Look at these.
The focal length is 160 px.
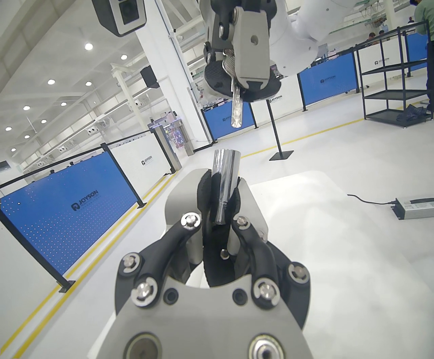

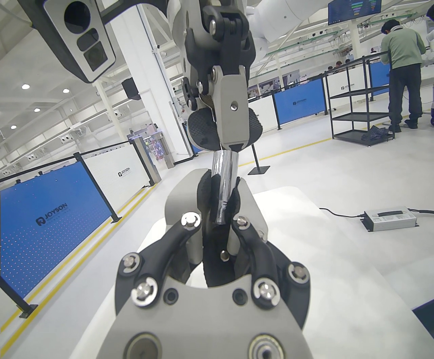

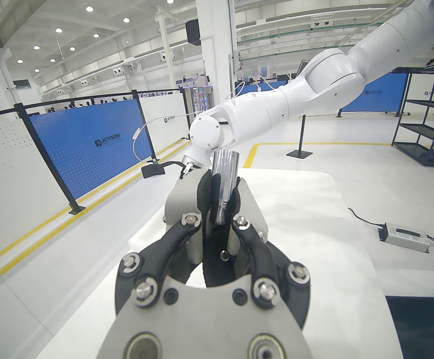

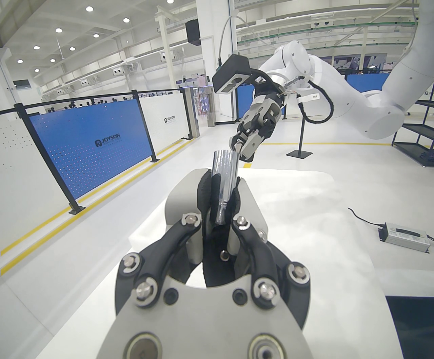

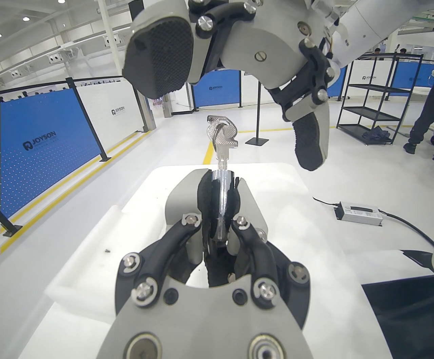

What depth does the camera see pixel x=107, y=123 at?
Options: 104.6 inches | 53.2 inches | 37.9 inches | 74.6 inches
104.6 inches
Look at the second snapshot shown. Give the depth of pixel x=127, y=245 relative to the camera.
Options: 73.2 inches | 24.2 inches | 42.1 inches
73.2 inches
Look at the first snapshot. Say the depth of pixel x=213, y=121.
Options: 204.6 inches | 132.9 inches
204.6 inches
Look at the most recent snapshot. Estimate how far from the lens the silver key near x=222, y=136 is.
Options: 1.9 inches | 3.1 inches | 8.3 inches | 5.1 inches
5.1 inches
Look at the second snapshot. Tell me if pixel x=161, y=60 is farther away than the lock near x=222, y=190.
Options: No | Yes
Yes
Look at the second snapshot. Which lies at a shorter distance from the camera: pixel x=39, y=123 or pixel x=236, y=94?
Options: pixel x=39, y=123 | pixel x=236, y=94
pixel x=236, y=94
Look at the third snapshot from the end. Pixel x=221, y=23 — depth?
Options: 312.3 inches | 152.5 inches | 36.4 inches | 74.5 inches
152.5 inches
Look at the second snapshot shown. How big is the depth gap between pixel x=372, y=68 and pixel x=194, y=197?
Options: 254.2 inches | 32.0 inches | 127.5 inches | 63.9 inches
127.5 inches
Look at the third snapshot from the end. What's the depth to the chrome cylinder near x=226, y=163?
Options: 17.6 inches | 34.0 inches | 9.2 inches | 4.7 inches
4.7 inches
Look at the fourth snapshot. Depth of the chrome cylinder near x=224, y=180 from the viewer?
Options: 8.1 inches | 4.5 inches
4.5 inches
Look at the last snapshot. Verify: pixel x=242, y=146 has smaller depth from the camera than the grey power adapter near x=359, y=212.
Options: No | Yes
No
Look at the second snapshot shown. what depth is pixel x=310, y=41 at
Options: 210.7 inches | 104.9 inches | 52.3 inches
210.7 inches
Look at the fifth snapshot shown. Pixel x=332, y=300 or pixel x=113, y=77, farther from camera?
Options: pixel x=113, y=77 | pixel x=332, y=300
pixel x=113, y=77
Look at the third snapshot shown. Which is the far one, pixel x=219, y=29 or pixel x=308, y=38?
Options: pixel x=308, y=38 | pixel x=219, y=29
pixel x=308, y=38
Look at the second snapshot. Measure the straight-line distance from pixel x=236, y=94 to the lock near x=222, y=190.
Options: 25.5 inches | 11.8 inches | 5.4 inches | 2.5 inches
2.5 inches
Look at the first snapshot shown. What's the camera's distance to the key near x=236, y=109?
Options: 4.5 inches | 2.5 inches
4.5 inches
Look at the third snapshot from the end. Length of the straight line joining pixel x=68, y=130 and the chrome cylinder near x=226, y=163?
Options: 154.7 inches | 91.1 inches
91.1 inches
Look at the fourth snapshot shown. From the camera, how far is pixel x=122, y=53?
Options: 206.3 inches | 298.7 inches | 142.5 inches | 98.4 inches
206.3 inches
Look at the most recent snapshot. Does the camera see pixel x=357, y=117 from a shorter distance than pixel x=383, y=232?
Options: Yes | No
No
